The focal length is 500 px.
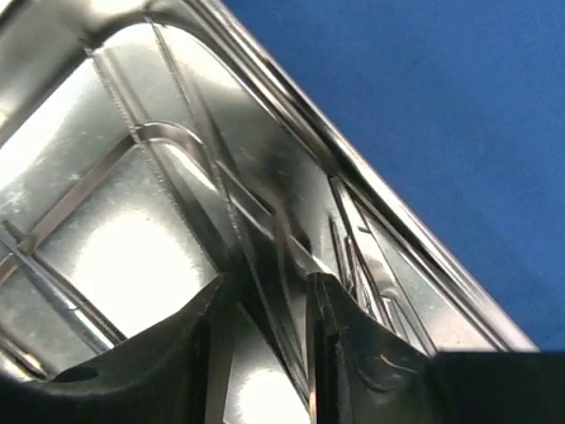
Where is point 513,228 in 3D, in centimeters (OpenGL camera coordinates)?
(7.8, -0.6, -16.4)

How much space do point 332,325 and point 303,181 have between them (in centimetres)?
7.0

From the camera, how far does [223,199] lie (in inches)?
6.34

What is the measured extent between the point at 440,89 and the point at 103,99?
10.5 centimetres

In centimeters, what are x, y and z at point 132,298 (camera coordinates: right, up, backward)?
(-5.0, -2.9, -16.8)

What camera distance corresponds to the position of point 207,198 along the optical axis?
16.1 cm

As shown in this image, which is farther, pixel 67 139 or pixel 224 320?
pixel 67 139

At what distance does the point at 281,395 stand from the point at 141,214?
8.0 centimetres

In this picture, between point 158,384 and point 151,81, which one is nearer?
point 158,384

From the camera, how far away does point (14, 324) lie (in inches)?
6.62

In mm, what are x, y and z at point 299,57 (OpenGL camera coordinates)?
(5, 47, -154)

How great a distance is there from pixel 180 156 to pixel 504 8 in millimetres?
110

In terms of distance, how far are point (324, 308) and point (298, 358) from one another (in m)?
0.071

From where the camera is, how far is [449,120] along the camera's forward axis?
15.8 centimetres

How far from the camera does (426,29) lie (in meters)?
0.153

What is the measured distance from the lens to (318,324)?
0.328 feet

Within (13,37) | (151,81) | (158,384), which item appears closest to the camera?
(158,384)

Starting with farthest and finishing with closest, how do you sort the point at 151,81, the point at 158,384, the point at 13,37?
the point at 151,81 > the point at 13,37 > the point at 158,384

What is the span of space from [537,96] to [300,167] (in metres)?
0.079

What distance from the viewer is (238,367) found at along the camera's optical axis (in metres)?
0.172

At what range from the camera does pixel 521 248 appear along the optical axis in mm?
166

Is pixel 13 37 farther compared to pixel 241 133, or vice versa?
pixel 241 133

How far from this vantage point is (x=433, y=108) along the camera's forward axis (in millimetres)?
157
